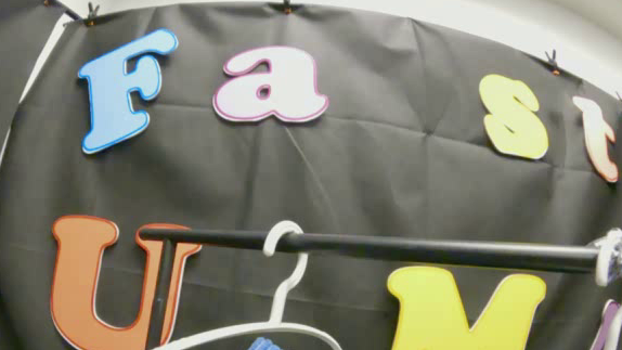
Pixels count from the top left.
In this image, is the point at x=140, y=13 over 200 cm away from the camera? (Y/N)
N

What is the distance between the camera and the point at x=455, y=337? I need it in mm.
482 mm

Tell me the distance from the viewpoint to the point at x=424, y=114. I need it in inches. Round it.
26 in

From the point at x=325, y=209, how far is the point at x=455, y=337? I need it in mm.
331 mm

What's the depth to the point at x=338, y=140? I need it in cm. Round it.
63 cm

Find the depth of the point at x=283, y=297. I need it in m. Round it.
0.25 m

